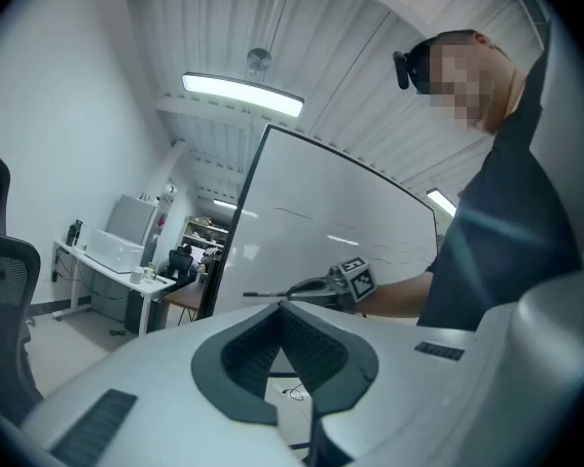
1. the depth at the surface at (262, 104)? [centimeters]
Somewhere near 109.1 cm.
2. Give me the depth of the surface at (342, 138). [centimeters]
The camera is 173.5 cm from the surface at (342, 138).
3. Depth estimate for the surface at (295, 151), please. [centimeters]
Approximately 55.7 cm.
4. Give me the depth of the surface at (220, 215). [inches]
It's 131.2 in away.
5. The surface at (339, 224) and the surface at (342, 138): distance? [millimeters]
I get 1728 mm.
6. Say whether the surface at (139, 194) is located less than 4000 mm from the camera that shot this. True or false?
True.
